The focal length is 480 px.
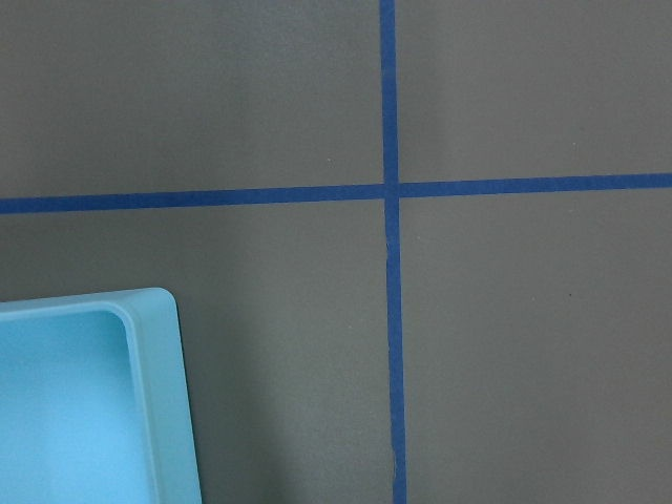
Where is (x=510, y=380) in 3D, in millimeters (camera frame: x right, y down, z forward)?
(125, 94, 347)

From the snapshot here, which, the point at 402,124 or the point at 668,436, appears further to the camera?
the point at 668,436

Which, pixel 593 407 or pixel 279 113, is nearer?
pixel 279 113

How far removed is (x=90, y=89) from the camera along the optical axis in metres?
0.31

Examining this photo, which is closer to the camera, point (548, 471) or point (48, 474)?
point (48, 474)

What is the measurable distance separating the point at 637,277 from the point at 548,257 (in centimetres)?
6.8

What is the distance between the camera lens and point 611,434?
0.35 metres

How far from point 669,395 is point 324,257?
0.27 meters

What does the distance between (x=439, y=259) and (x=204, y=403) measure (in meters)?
0.19

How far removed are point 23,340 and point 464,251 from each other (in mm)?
304

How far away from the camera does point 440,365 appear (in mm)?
343

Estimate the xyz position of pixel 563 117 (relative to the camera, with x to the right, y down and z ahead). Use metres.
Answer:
(0.156, -0.091, 0.332)

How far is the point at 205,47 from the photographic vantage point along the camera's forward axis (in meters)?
0.32

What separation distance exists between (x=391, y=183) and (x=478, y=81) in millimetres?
90

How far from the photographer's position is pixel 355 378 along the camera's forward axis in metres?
0.34

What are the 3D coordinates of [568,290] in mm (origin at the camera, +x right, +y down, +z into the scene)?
(165, 28, 343)

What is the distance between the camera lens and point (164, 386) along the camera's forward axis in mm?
268

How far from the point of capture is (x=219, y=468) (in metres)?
0.34

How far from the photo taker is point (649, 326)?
349 millimetres

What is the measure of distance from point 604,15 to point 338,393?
0.32 meters

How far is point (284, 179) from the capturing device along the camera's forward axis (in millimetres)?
325
